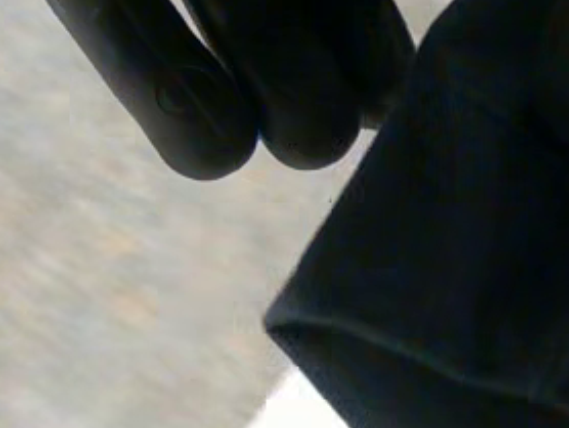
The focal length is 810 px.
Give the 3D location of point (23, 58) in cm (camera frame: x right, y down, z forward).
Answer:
(-18.9, -11.5, 61.7)

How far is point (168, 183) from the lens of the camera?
66.3 centimetres

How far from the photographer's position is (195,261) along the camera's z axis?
2.235 ft

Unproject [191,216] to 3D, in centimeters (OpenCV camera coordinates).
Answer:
(-7.4, 0.1, 67.4)

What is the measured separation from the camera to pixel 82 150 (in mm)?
641

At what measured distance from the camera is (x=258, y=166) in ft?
2.228

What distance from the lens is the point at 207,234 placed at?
68.0 cm

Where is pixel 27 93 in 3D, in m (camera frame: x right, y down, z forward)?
(-0.188, -0.090, 0.623)

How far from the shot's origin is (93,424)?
2.253 ft

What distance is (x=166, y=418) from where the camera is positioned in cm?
70.2

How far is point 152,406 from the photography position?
69.7cm

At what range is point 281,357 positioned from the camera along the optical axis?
0.720 metres
